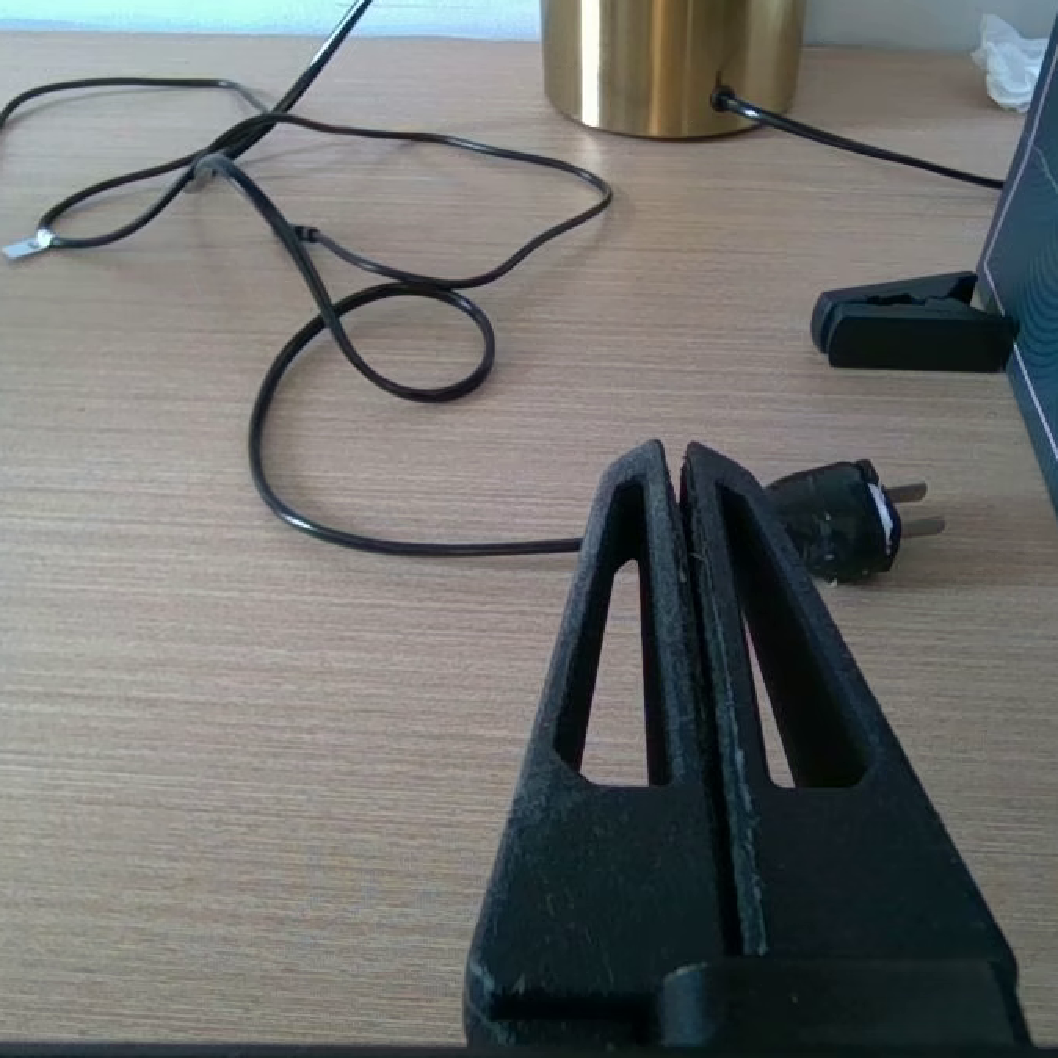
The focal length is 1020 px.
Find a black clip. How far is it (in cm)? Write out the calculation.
Pixel: (903, 325)
Edge pixels: (812, 322), (1014, 322)
Apparent size = 1014 − 812 = 202 px
Physical size ≈ 6.6 cm
Distance from the camera = focal length × physical size / apparent size = 1020 × 6.6 / 202 = 33.3 cm
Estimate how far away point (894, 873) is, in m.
0.073
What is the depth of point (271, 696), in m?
0.249
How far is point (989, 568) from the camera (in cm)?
28.0
